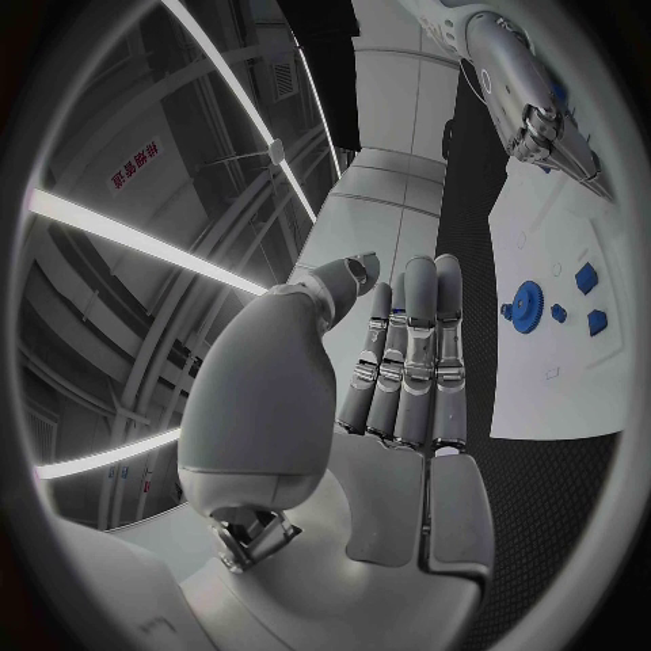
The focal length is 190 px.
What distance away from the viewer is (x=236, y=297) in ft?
8.285

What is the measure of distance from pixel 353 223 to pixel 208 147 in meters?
2.251

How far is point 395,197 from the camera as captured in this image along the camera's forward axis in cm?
184.3

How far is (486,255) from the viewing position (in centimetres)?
32.1

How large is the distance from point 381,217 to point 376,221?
0.266ft

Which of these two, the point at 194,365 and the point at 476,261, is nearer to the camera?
the point at 476,261

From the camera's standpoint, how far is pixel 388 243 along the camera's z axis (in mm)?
1636

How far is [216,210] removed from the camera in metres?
2.095

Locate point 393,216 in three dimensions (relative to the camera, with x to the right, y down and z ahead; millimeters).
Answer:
(676, -931, 1745)

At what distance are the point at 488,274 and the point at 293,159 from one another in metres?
3.364

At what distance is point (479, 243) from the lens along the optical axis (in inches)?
14.22

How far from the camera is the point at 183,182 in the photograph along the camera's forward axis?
4.689 feet

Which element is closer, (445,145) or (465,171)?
(465,171)

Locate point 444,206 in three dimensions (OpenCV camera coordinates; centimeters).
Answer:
(57.5, -48.3, 75.1)

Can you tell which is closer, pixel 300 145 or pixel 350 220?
pixel 350 220

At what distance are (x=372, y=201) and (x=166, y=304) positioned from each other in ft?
7.819

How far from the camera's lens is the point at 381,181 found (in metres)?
1.983

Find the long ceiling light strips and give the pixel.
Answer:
[129, 238]
